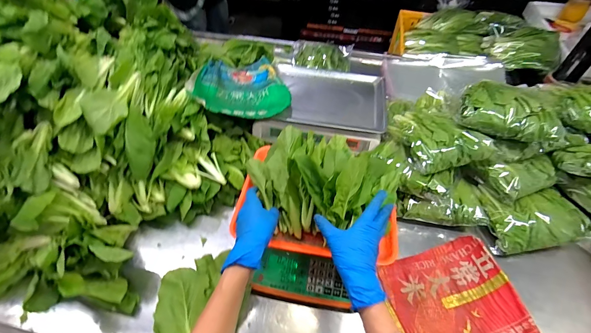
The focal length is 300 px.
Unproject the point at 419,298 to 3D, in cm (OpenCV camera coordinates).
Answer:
(24.5, 25.9, 58.9)

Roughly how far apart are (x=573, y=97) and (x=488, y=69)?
0.488 meters

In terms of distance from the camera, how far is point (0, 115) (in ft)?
1.809

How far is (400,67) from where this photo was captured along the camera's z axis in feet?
3.660

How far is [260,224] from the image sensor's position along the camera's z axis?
45.7 cm

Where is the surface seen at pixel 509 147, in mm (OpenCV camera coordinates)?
(485, -42, 681)

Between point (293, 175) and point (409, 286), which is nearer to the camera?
point (293, 175)

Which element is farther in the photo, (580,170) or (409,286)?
(580,170)

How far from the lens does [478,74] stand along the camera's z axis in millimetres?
1117

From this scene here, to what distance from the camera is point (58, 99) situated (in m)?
0.579

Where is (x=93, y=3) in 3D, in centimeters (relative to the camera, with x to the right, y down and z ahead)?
(-49.5, -39.7, 73.3)

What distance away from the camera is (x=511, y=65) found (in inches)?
44.15

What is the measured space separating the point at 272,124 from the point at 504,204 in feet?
1.878

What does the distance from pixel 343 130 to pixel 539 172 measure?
0.459m

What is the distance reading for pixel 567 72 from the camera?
40.36 inches

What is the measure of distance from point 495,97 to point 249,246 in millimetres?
613

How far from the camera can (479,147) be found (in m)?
0.654

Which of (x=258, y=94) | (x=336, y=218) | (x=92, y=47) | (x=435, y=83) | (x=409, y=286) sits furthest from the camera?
(x=435, y=83)

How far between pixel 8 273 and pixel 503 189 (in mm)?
1028

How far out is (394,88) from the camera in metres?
1.037

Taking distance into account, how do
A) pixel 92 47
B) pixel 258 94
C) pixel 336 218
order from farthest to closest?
1. pixel 258 94
2. pixel 92 47
3. pixel 336 218

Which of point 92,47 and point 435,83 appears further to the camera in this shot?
point 435,83

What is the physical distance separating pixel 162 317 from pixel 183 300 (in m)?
0.042
